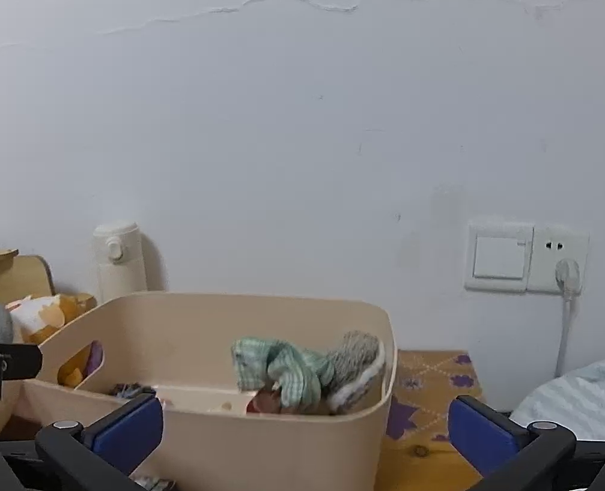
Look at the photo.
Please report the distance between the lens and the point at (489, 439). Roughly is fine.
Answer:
around 0.10 m
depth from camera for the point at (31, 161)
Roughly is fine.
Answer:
around 0.59 m
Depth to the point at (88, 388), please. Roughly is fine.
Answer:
around 0.40 m
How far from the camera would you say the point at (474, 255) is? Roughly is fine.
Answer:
around 0.54 m
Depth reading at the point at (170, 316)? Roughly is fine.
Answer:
around 0.47 m
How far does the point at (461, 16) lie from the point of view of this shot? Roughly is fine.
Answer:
around 0.47 m
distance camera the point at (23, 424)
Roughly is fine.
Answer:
around 0.40 m
